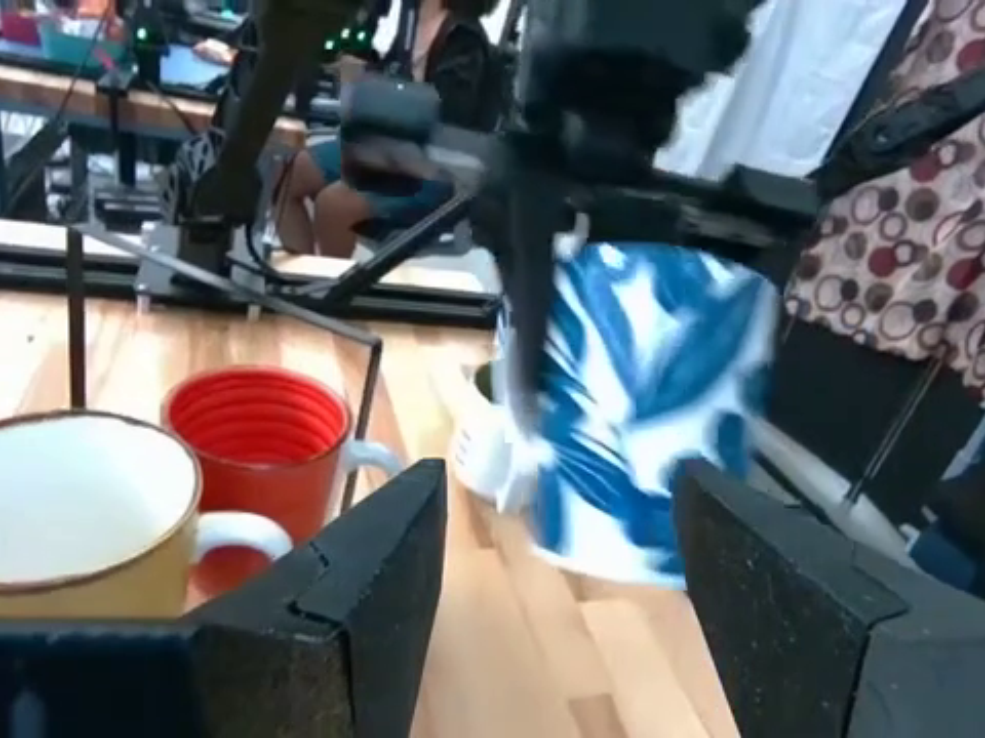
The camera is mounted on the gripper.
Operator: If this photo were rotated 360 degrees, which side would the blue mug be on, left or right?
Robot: right
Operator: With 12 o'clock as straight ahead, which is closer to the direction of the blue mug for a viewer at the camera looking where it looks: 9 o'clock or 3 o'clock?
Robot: 3 o'clock
